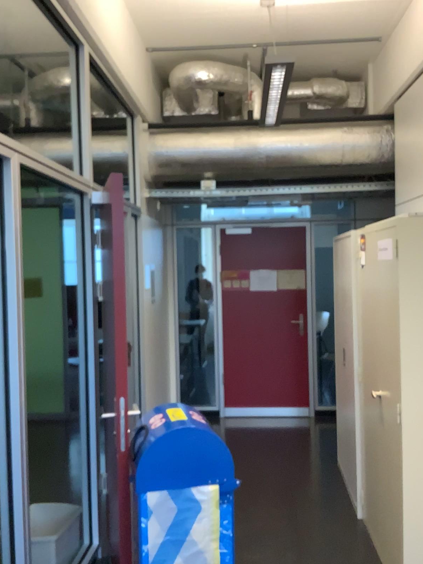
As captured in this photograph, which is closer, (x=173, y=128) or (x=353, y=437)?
(x=353, y=437)

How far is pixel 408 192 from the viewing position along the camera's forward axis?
4266 millimetres

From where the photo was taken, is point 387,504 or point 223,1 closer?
point 387,504

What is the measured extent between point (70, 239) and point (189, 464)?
165 centimetres

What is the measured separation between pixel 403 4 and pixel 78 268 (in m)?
3.01

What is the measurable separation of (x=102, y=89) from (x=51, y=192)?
53.8 inches

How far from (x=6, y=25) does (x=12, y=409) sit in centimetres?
212

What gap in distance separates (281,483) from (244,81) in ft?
10.9

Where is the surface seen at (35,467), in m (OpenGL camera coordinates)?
(-0.96, -1.01, -3.13)

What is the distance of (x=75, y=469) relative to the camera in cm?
325

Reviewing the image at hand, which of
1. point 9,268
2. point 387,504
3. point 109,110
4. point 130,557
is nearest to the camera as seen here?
point 130,557

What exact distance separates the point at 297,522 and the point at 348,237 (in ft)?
6.31

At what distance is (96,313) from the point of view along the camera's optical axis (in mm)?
3322

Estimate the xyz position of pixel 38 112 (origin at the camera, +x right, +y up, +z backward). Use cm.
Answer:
(-130, 127, -426)

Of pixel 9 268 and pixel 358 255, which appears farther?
pixel 358 255

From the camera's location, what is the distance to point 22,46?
338cm

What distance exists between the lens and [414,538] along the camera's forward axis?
2697 millimetres

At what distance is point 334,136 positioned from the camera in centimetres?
479

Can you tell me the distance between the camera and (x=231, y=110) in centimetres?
495

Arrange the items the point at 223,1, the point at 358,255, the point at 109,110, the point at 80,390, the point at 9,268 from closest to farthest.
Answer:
1. the point at 9,268
2. the point at 80,390
3. the point at 358,255
4. the point at 223,1
5. the point at 109,110

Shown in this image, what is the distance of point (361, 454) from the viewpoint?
3.71 m

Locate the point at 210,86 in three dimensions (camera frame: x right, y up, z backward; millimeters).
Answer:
(-9, 1666, -4823)

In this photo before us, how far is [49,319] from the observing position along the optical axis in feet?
10.6
